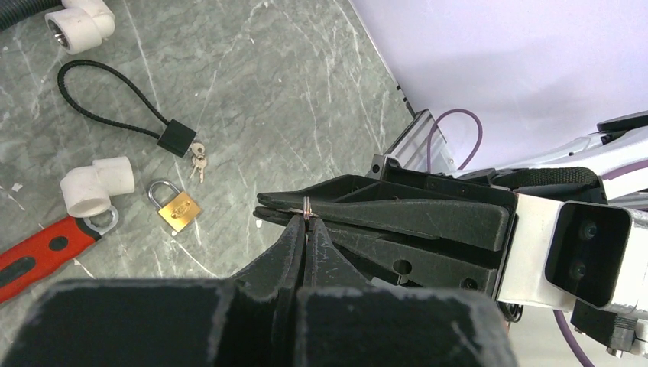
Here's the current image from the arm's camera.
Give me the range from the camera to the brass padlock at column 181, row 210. Depth: 37.0 centimetres.
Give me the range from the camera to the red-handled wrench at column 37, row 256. Depth: 28.3 centimetres.
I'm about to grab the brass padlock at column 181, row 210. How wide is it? 3.4 centimetres
